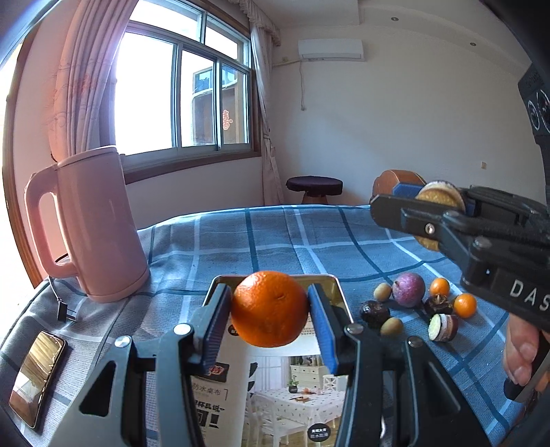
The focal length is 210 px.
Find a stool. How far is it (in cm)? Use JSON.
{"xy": [315, 187], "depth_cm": 202.1}
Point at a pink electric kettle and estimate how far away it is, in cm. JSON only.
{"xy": [100, 227], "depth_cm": 23.3}
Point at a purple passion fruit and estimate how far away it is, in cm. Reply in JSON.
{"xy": [408, 289], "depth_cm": 21.8}
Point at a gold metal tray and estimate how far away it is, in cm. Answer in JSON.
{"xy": [339, 292], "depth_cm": 21.9}
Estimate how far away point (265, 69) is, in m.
1.786
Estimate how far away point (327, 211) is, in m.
0.448
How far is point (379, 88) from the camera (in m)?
1.764
